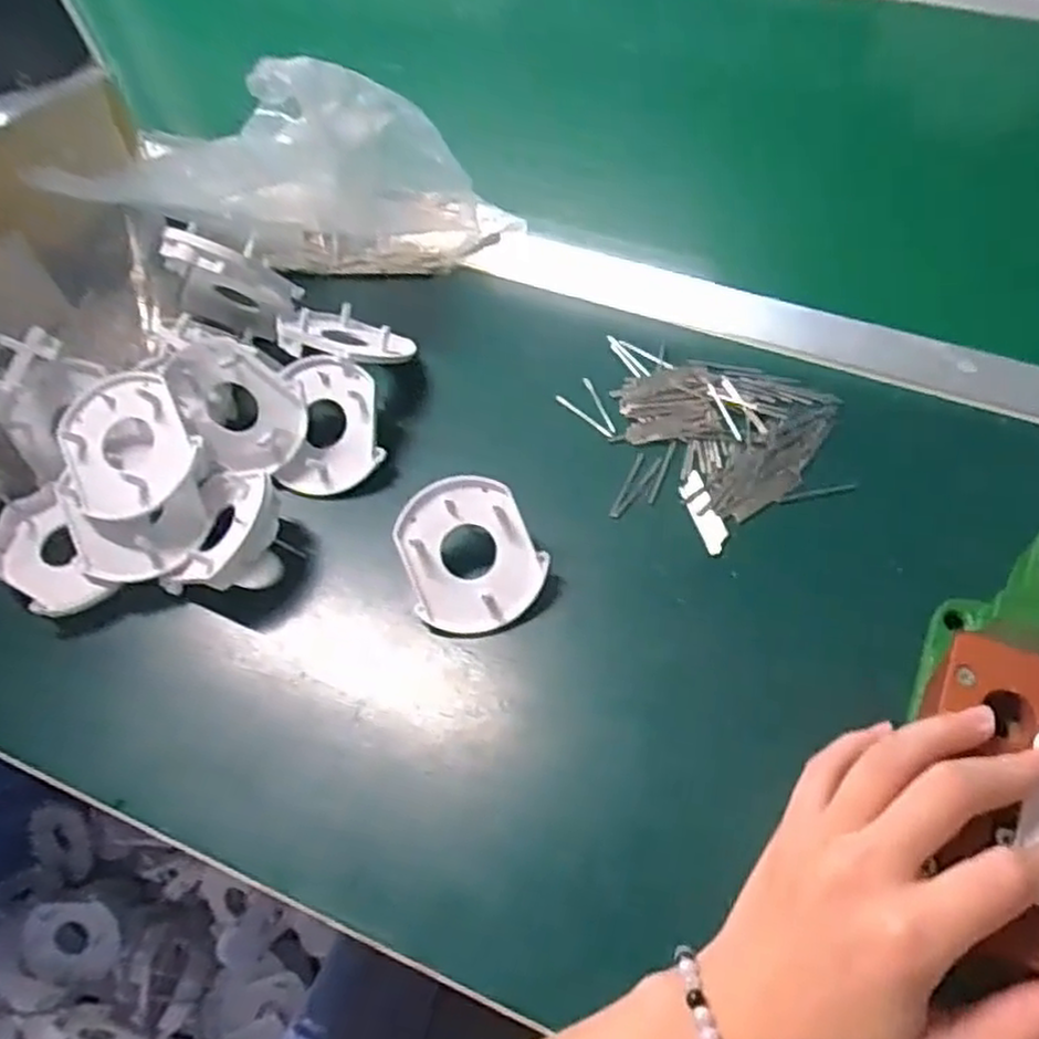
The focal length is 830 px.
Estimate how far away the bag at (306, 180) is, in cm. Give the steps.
Edge pixels: (30, 173), (520, 225)
Real size ~ 27.4 cm
Size in the image = sqrt((520 - 30)**2 + (225 - 173)**2) = 493 px
Distance = focal length * real size / size in the image = 830 * 27.4 / 493 = 46.1 cm
